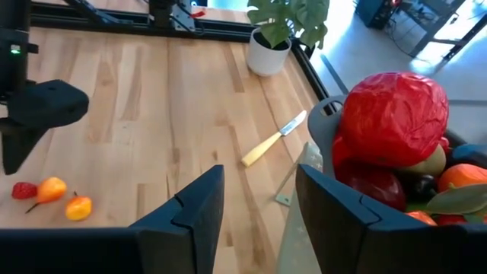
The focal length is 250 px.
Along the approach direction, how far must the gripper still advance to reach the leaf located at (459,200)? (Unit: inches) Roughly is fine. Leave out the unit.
2
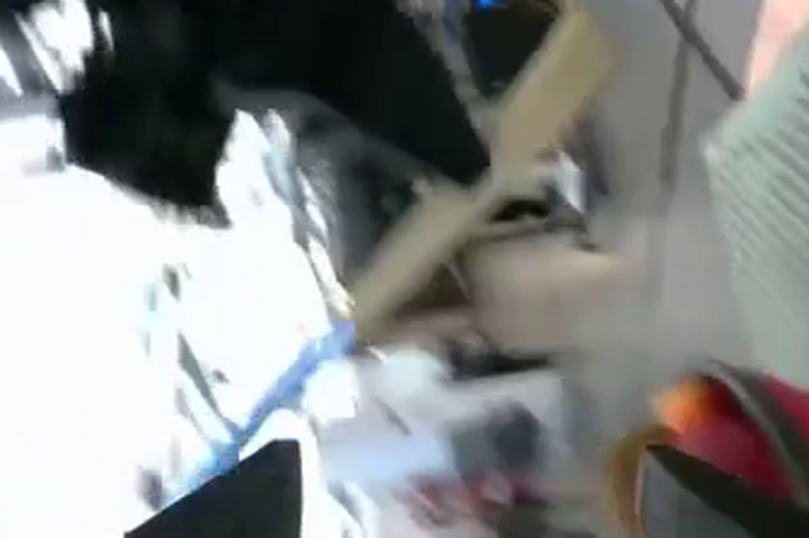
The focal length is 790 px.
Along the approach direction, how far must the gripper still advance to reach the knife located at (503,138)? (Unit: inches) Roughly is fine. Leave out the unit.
5
